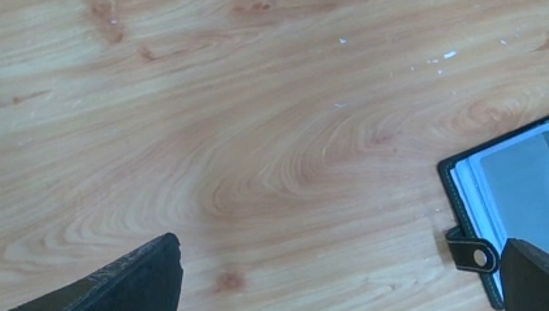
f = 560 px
distance from camera to point (224, 241):
33.9 centimetres
viewer distance to point (439, 111):
35.1 centimetres
point (433, 227) range from camera:
34.6 centimetres
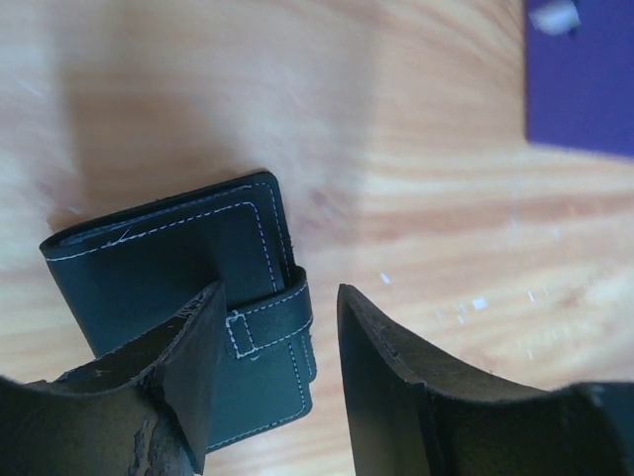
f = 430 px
distance from camera to point (387, 189):
18.0 centimetres
viewer distance to point (542, 237):
23.4 centimetres
point (272, 92) range from camera:
14.3 centimetres
